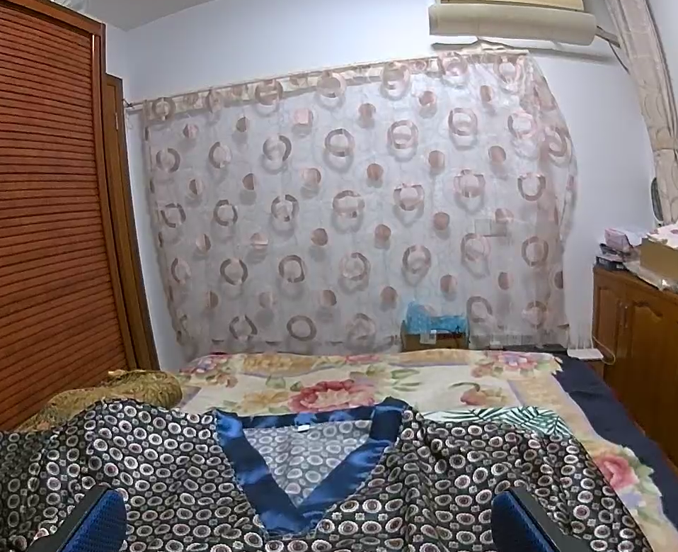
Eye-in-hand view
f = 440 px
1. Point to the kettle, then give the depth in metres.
I can't spot any kettle.
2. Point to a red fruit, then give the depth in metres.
I don't see the red fruit anywhere in the frame.
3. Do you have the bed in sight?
Yes
